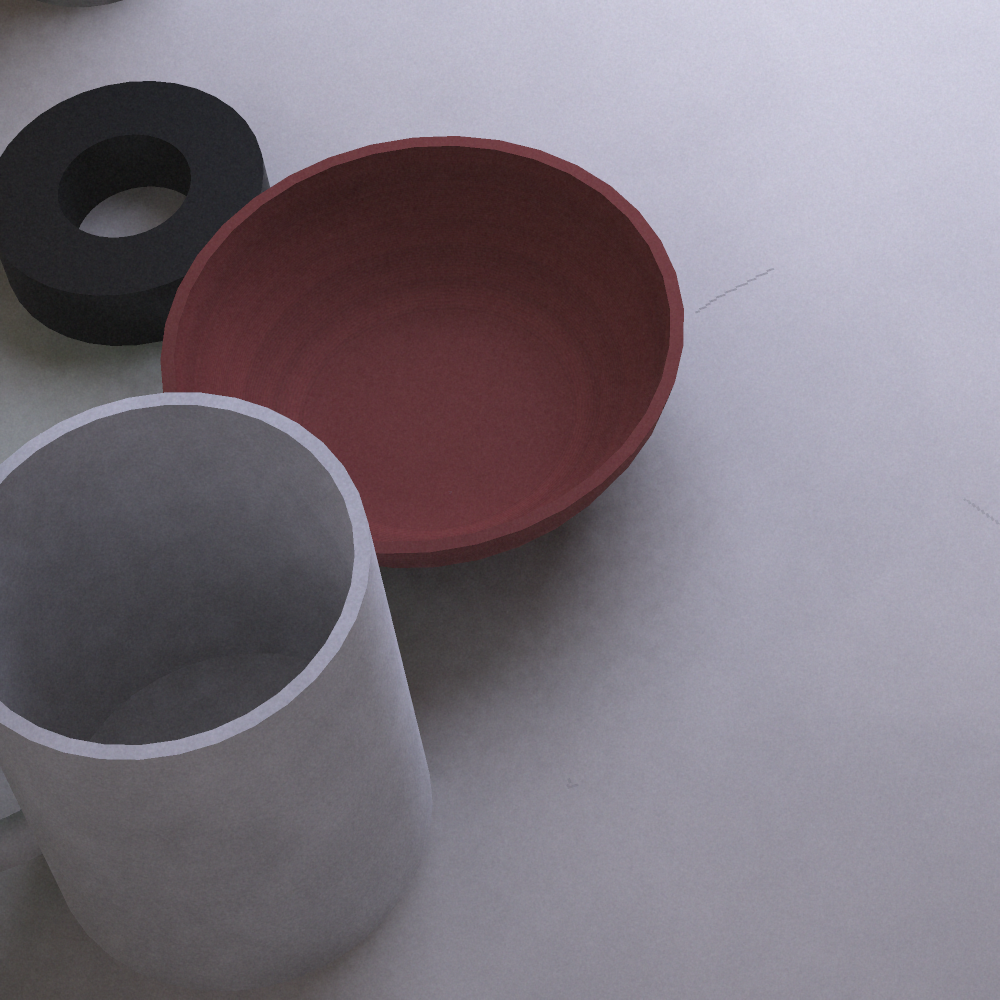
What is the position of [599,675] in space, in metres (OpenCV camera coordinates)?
(0.021, 0.037, 0.627)

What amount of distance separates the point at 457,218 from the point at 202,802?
0.197 m

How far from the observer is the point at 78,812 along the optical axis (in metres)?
0.539

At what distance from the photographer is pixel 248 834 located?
544 millimetres

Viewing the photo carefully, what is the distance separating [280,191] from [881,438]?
5.79 inches

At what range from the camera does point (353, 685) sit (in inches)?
21.14

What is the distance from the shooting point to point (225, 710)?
0.626 meters

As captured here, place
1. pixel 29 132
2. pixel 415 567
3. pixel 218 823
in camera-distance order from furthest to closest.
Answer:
1. pixel 29 132
2. pixel 415 567
3. pixel 218 823

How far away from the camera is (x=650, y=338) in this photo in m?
0.649

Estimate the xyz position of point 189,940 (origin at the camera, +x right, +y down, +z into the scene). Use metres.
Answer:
(-0.061, 0.086, 0.575)

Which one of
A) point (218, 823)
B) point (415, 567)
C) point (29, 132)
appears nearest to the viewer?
point (218, 823)

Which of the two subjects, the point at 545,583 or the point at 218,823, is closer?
the point at 218,823

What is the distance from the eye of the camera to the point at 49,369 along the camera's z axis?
2.263 feet

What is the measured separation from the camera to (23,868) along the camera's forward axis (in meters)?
0.614

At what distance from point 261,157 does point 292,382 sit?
0.197ft

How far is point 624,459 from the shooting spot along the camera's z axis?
61.6cm

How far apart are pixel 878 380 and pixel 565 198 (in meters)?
0.082

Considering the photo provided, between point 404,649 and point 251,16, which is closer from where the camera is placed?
point 404,649

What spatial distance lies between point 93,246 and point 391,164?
7.3 centimetres

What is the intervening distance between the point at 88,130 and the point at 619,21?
5.34 inches

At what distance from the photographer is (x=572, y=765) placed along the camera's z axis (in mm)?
615

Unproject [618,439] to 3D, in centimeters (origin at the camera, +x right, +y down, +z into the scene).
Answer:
(2.6, -1.3, 64.2)
